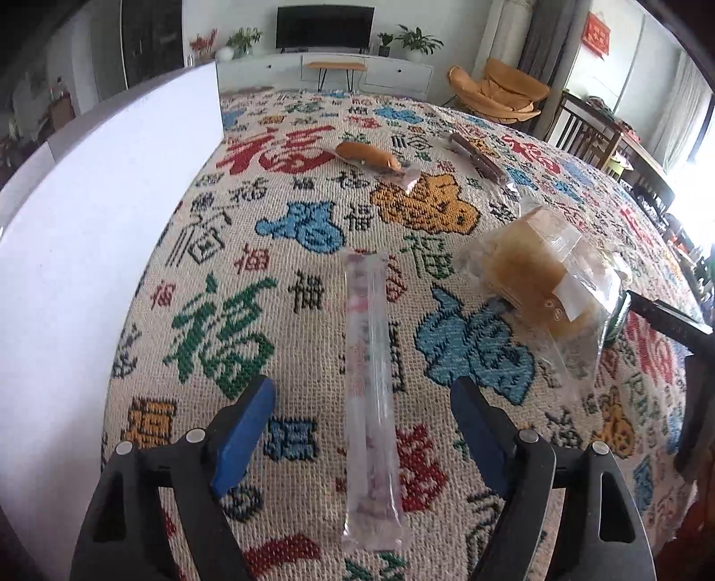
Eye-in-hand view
wrapped bread loaf (x, y): (x=531, y=271)
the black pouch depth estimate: Can't see any black pouch
orange sausage (x, y): (x=368, y=154)
dark brown bar in view: Yes
distance from the spot at (x=295, y=236) to the spot at (x=578, y=407): 8.3 inches
which farther the spot at (x=492, y=418) or the spot at (x=391, y=154): The spot at (x=391, y=154)
